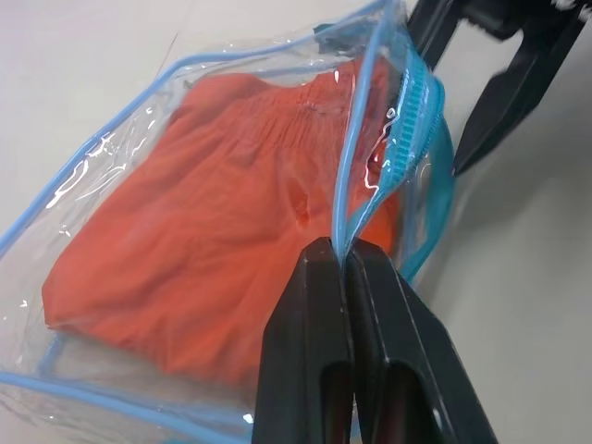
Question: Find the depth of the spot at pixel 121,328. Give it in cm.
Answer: It's 16.4 cm away.

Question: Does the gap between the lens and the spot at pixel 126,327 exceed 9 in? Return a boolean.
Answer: false

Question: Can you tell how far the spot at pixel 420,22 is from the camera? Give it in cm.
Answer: The depth is 16.3 cm.

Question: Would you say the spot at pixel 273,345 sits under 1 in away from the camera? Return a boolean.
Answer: false

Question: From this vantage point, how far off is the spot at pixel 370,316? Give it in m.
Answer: The camera is 0.064 m from the spot at pixel 370,316.

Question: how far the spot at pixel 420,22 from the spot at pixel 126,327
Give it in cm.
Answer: I get 19.2 cm.

